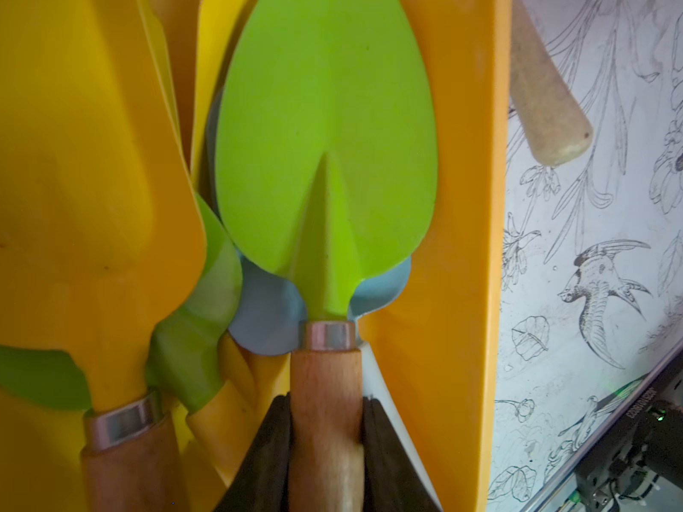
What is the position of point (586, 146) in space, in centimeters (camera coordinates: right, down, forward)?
(10.5, -4.4, 12.8)

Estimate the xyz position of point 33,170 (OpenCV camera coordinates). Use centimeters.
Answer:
(-7.4, -1.9, 6.5)

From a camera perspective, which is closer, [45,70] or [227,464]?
[45,70]

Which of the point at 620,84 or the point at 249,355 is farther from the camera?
the point at 620,84

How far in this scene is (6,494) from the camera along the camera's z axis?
0.235 ft

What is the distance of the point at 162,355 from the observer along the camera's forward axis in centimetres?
8.1

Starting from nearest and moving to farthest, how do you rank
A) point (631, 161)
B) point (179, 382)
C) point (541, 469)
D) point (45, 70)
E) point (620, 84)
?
point (45, 70) → point (179, 382) → point (620, 84) → point (631, 161) → point (541, 469)

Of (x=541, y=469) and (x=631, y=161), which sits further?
(x=541, y=469)

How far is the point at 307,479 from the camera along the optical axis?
7.1 centimetres

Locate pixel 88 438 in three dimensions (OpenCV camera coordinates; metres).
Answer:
(-0.065, 0.044, 0.071)

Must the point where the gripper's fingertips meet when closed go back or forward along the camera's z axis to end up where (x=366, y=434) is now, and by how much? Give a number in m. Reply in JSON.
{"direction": "back", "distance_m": 0.019}

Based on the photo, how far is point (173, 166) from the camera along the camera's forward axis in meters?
0.072

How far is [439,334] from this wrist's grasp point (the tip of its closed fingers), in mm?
47

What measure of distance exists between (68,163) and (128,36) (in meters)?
0.032

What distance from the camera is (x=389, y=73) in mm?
85

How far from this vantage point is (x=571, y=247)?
215mm

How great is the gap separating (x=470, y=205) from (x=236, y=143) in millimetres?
71

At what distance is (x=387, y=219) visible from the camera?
0.092 metres

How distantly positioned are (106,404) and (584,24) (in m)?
0.284

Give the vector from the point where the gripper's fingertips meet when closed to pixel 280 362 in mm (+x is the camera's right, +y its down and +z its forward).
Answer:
(-18, -13, 8)

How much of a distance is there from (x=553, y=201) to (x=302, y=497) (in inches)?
8.47

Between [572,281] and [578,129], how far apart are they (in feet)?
0.457

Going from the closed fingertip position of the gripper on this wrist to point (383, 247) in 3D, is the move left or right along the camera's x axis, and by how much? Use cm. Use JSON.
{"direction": "right", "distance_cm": 1.8}

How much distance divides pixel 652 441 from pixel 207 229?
445 mm

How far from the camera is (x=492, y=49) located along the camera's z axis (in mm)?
73

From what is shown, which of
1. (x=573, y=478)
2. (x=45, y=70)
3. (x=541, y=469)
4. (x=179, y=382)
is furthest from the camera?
(x=573, y=478)

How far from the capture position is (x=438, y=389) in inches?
4.45
